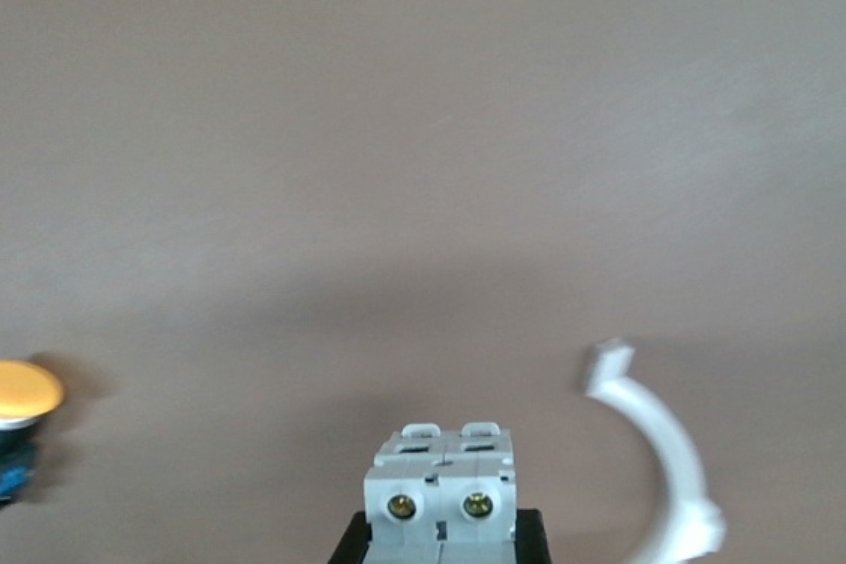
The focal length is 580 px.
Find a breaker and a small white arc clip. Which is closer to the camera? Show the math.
Breaker: pixel (442, 545), depth ≈ 13.4 cm
Small white arc clip: pixel (684, 471), depth ≈ 27.6 cm
Comparison: 13.4 < 27.6
Closer to the camera: breaker
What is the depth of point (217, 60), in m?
0.258
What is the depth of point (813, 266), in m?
0.257
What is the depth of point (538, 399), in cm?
27.6
